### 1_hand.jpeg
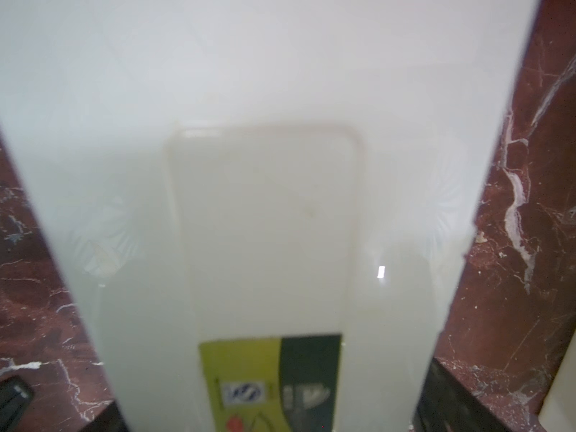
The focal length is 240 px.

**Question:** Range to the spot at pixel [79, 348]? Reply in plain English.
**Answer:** 19.0 centimetres.

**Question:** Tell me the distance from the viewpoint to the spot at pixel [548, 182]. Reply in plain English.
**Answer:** Maybe 18.8 centimetres.

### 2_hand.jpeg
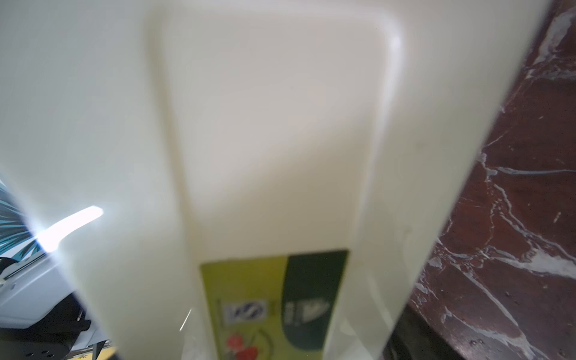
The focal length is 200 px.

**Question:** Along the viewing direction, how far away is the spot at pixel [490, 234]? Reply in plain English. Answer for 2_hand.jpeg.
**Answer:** Depth: 17.9 centimetres.

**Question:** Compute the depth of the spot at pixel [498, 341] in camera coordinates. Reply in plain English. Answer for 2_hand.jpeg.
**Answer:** Looks like 17.2 centimetres.

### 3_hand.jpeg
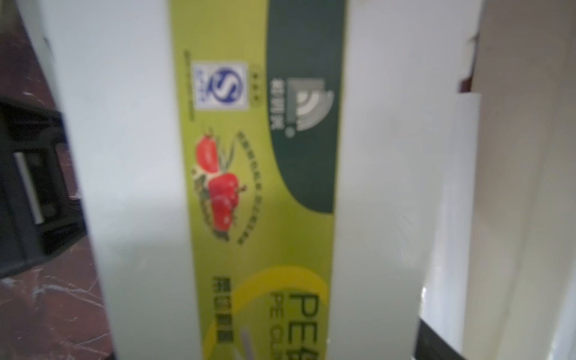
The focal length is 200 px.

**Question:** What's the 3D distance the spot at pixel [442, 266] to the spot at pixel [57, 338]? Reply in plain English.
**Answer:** I get 36.3 centimetres.

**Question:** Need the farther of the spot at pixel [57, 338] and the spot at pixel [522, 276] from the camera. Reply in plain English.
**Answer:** The spot at pixel [57, 338] lies farther out.

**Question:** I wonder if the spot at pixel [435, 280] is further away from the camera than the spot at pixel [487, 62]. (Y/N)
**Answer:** N.

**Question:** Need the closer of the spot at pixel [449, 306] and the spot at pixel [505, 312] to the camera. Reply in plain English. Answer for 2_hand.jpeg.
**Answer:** The nearer one is the spot at pixel [505, 312].

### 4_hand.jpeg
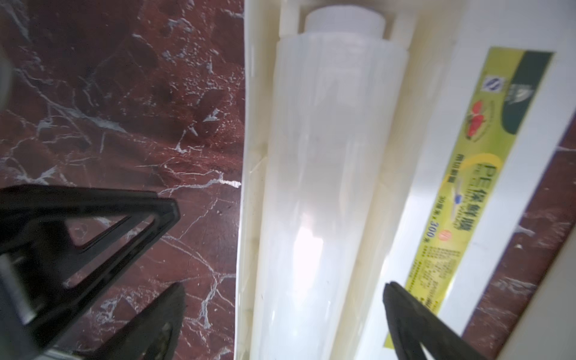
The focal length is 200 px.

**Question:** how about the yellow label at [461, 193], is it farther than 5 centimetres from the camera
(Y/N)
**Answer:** Y.

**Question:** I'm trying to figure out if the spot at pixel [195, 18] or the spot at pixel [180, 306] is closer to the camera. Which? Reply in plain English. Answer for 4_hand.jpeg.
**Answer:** the spot at pixel [180, 306]

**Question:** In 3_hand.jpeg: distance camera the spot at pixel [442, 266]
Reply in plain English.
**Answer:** About 10.8 centimetres from the camera.

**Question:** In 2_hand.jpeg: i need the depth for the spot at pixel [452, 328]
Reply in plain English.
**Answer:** It's 19.7 centimetres away.

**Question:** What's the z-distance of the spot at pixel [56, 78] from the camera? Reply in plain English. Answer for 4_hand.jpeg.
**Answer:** Approximately 18.3 centimetres.

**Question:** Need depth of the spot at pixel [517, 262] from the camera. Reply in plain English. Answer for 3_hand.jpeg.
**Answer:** Around 10.9 centimetres.

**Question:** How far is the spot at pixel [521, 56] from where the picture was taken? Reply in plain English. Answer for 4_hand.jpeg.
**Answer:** I'd say 10.5 centimetres.

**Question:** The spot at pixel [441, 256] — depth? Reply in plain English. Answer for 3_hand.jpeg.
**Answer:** It's roughly 10.8 centimetres from the lens.

